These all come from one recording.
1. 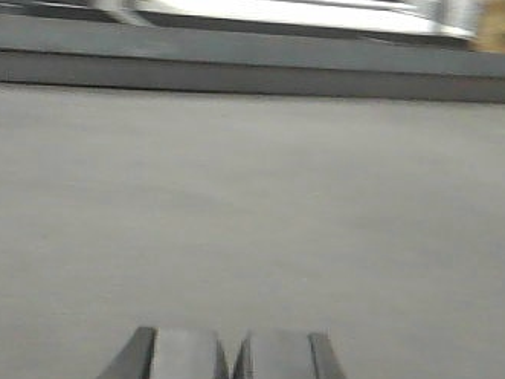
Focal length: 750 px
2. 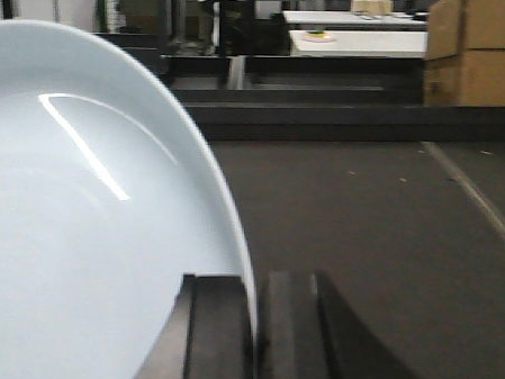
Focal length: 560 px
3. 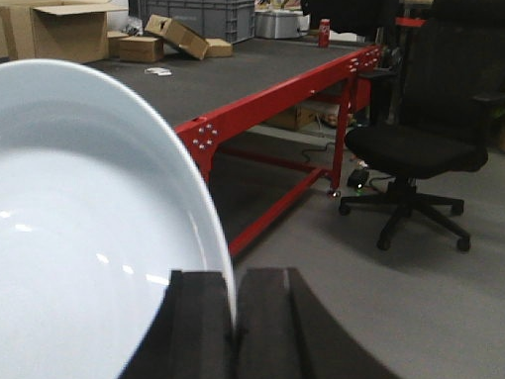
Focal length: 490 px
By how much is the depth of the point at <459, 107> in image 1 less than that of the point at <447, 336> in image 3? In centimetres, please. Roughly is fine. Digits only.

50

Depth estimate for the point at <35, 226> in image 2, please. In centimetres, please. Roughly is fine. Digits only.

18

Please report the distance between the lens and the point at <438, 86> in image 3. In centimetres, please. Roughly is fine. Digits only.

225

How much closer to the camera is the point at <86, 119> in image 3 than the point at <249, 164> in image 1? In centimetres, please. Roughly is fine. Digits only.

57

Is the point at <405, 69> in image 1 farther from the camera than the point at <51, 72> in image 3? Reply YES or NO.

YES.

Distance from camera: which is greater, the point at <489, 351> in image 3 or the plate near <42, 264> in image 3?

point at <489, 351> in image 3

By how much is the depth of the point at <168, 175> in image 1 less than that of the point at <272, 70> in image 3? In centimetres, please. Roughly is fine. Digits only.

139

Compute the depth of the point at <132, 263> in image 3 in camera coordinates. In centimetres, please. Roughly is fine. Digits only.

17

